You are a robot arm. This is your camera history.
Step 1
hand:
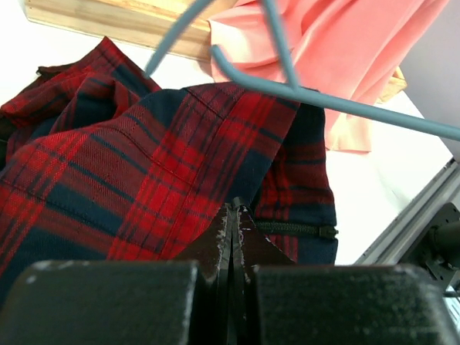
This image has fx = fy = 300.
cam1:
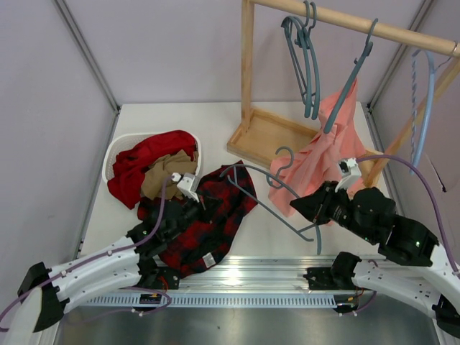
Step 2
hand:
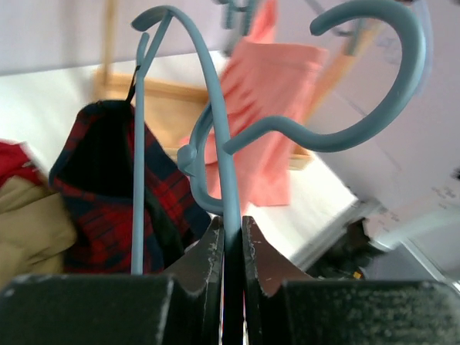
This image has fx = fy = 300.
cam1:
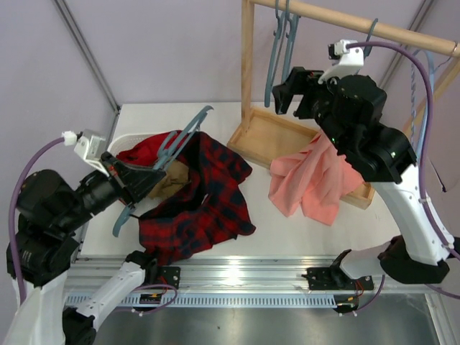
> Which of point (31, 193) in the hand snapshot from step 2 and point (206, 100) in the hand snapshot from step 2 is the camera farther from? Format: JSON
{"value": "point (206, 100) in the hand snapshot from step 2"}
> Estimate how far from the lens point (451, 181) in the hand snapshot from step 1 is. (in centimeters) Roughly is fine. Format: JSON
{"value_cm": 57}
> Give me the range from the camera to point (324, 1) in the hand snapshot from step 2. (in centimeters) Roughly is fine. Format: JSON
{"value_cm": 82}
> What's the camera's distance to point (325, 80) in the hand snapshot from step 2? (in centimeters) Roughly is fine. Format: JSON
{"value_cm": 77}
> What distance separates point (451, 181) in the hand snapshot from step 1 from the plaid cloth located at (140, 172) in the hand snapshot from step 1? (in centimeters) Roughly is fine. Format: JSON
{"value_cm": 62}
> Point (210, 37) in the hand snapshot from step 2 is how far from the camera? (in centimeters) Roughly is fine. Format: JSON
{"value_cm": 105}
